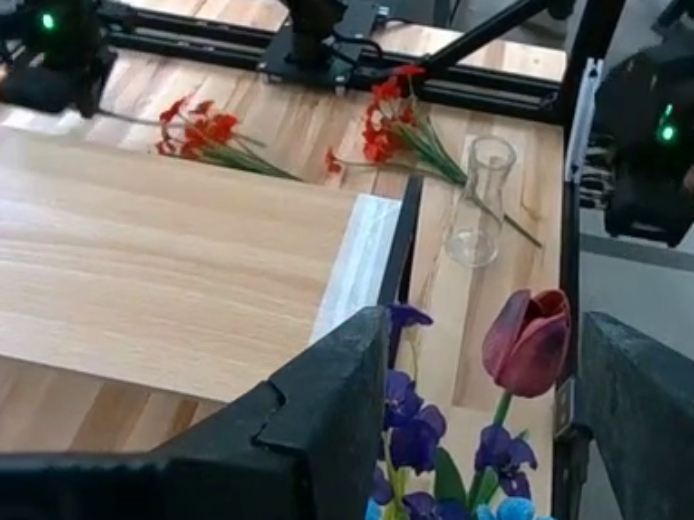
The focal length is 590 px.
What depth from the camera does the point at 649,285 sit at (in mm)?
1637

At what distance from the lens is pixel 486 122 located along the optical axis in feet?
2.51

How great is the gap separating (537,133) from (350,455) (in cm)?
74.9

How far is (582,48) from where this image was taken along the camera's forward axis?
65.9 centimetres

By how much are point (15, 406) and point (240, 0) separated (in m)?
0.66

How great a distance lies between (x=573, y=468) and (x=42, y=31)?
0.63m

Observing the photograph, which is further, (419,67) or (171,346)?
(419,67)

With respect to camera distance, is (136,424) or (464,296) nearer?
(136,424)

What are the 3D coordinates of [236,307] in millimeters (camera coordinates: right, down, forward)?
(-75, 33, 429)

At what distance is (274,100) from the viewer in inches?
31.35

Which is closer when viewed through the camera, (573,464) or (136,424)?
(573,464)

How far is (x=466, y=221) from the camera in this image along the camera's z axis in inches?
25.99

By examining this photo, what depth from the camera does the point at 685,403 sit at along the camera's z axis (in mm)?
67

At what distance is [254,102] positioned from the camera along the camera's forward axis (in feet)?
2.61

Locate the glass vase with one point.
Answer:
(477, 203)

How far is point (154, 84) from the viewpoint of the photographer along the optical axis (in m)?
0.82

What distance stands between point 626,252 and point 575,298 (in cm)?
127.3

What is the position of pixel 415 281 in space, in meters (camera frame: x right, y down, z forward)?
(0.074, 0.023, 0.621)
